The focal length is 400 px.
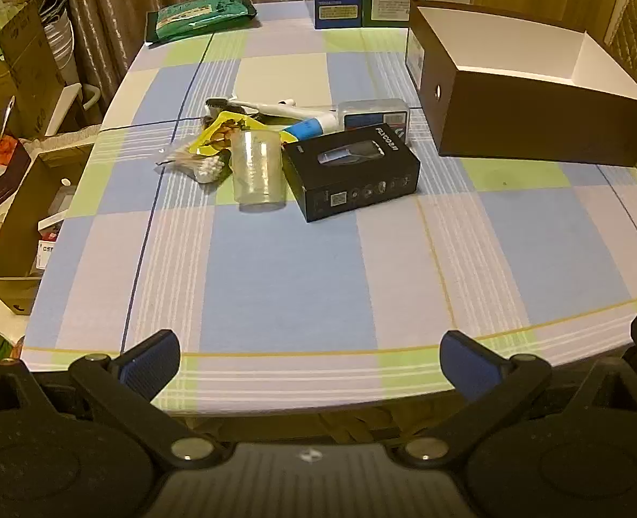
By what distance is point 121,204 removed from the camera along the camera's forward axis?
1.375 ft

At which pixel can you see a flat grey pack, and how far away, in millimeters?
(376, 112), 427 millimeters

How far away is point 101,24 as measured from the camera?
133.4 cm

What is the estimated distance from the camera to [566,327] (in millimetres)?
323

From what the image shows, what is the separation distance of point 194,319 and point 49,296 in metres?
0.168

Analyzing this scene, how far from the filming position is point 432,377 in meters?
0.303

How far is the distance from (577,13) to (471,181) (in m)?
0.878

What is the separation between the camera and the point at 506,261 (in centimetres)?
36.8

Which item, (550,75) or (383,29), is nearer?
(550,75)

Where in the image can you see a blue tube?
(311, 128)

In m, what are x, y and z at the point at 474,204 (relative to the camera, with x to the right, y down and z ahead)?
(0.172, -0.059, 0.416)

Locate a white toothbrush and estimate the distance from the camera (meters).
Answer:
(276, 107), 0.487 meters

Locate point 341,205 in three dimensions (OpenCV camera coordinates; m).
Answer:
(0.023, -0.053, 0.397)

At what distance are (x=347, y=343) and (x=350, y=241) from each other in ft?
0.352

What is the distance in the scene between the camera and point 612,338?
31.1 cm

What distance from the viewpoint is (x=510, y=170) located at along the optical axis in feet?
1.469

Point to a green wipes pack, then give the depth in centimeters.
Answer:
[201,15], 63.9 centimeters

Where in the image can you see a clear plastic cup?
(257, 168)

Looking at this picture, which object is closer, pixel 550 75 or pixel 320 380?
pixel 320 380

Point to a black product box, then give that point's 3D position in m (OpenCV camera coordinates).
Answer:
(352, 170), at (0.033, -0.085, 0.381)

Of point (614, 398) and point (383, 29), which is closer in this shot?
point (614, 398)

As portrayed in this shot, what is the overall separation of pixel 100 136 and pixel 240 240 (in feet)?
0.998

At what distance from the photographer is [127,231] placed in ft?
1.296
